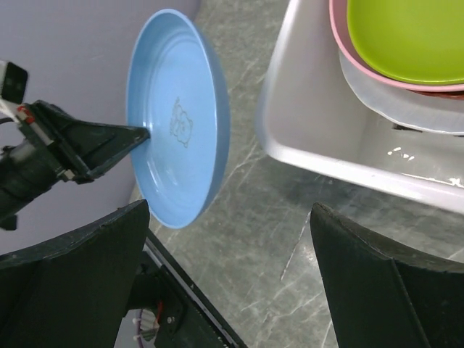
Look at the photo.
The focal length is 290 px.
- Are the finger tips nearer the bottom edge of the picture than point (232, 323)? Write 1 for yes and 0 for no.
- 0
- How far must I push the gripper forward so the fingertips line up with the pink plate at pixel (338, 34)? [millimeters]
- Approx. 137 mm
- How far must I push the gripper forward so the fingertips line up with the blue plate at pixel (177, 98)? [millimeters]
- Approx. 152 mm
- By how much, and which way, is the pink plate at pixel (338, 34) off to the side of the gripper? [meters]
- 0.081 m to the right
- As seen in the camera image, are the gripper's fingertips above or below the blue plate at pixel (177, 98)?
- Below
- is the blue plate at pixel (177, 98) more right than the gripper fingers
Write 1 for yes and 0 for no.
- 0
